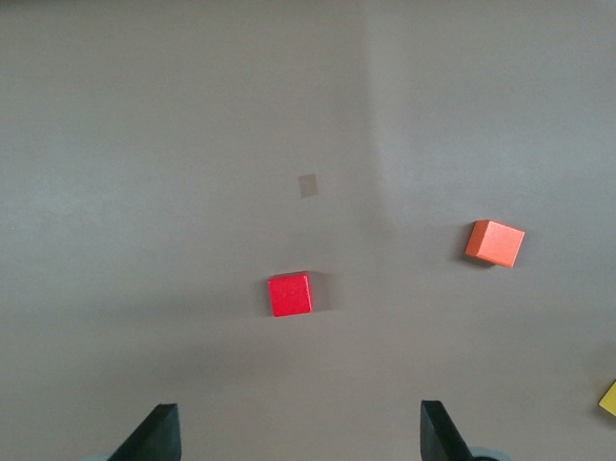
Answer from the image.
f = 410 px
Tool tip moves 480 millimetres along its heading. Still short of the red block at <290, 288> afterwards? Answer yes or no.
no
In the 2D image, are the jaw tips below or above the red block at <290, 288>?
below
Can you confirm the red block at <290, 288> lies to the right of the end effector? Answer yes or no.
no
